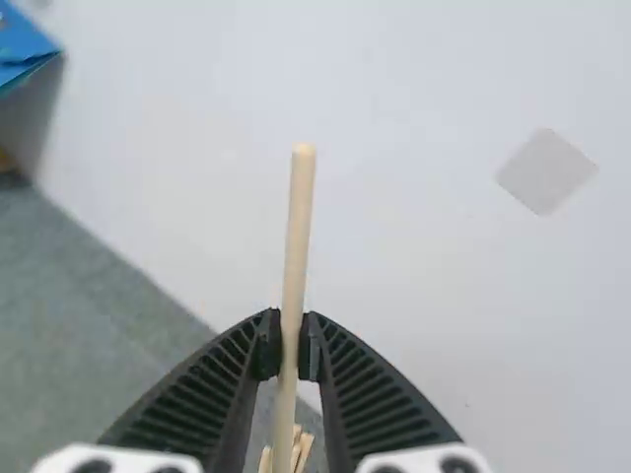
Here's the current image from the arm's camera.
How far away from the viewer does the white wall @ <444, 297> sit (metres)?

0.447 metres.

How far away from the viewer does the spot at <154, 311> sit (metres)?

0.528 metres.

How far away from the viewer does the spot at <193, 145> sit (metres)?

0.495 metres.

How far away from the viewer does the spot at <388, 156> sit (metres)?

0.423 metres.

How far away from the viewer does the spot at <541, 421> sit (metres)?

0.454 metres.

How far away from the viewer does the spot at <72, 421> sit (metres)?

0.391 metres.

